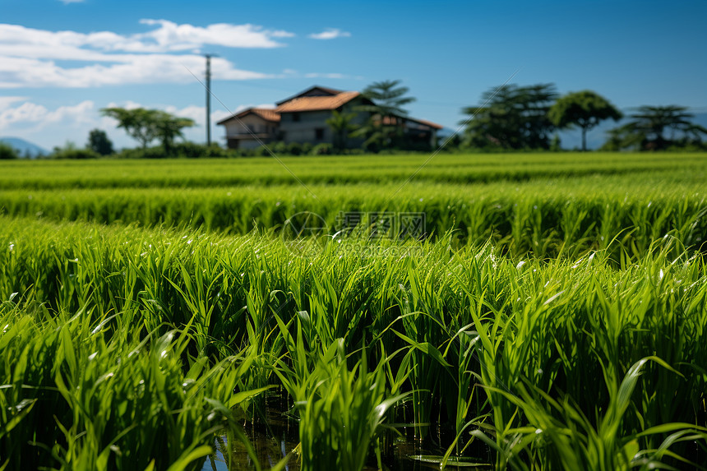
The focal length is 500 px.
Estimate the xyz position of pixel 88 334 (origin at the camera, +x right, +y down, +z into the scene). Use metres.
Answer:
(-1.00, 0.38, 1.91)

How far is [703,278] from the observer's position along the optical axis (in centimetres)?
225

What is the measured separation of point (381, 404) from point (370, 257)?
1.32m

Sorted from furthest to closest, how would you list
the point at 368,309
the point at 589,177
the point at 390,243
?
the point at 589,177, the point at 390,243, the point at 368,309

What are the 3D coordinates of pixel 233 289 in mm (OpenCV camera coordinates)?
(-651, 293, 2725)

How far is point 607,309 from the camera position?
1793 mm

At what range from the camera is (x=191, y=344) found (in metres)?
2.93

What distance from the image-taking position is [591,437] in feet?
4.35

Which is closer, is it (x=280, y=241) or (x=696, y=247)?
(x=280, y=241)

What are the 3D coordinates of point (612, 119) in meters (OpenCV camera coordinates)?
(28.41, -12.70, 55.19)

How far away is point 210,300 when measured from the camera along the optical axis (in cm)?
271

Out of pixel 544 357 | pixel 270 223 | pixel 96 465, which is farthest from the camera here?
pixel 270 223

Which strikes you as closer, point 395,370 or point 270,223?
point 395,370

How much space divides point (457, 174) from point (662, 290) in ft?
40.5

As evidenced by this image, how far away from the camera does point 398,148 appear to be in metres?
45.7

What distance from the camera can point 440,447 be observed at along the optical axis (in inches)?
83.5

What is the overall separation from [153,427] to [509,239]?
498 cm

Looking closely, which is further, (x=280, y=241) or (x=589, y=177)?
(x=589, y=177)

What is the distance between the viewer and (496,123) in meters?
50.7

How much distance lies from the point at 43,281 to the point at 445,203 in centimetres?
421

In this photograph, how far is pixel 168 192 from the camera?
8.14 m

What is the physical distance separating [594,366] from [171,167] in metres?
20.8

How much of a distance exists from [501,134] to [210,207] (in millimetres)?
48384
